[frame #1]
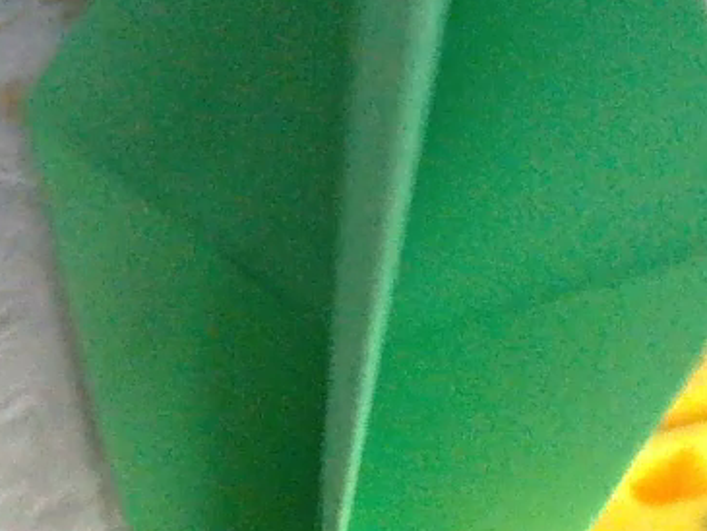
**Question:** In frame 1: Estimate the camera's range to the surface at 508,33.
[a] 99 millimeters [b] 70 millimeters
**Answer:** [b] 70 millimeters

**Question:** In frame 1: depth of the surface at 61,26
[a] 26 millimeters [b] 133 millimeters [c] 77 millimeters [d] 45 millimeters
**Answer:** [c] 77 millimeters

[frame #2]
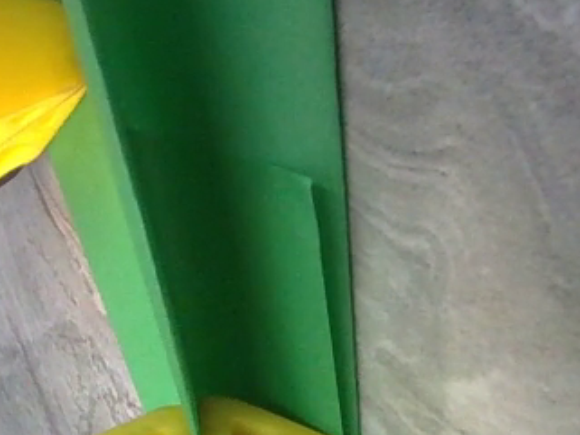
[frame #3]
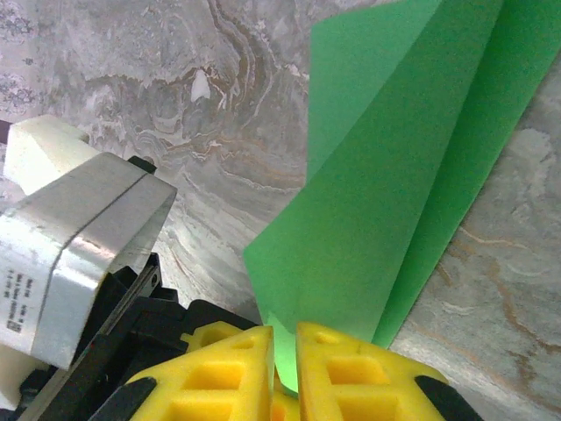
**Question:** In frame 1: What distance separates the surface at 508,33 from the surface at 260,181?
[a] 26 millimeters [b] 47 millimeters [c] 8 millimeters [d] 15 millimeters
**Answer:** [a] 26 millimeters

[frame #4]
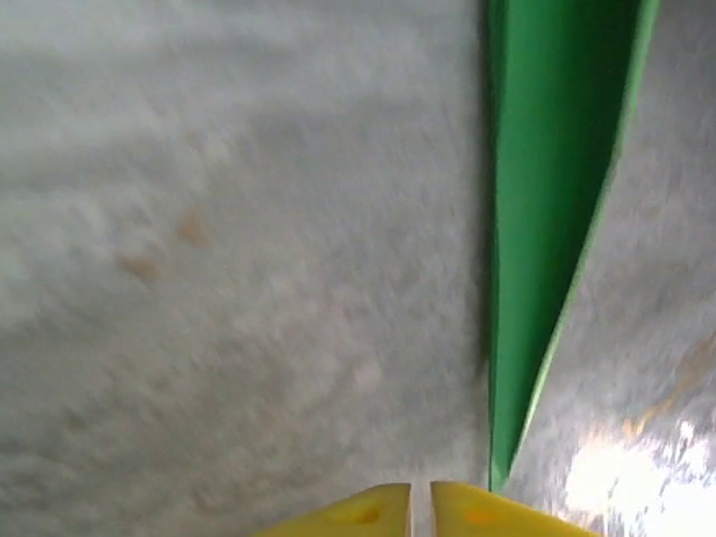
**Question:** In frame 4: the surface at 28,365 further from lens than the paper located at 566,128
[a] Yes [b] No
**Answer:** [b] No

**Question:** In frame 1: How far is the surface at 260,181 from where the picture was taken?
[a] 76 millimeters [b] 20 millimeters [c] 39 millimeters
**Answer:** [a] 76 millimeters

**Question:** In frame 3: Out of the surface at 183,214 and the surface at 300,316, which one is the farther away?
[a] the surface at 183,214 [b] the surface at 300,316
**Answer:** [a] the surface at 183,214

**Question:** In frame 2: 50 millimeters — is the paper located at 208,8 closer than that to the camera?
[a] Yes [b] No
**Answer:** [b] No

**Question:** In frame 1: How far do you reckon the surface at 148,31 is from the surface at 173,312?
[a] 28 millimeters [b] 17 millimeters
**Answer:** [a] 28 millimeters

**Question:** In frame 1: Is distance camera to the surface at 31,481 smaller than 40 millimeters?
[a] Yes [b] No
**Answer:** [b] No

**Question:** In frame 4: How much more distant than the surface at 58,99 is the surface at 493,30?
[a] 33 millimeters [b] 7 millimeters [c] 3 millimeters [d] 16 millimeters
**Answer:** [a] 33 millimeters

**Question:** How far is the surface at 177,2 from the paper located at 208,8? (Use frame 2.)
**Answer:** 5 millimeters.

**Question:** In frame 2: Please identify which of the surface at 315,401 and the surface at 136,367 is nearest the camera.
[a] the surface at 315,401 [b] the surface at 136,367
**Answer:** [a] the surface at 315,401

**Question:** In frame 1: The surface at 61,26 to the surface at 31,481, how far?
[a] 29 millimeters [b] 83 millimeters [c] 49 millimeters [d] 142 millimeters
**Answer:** [c] 49 millimeters

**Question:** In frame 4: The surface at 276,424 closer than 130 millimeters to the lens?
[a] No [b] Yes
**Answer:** [b] Yes

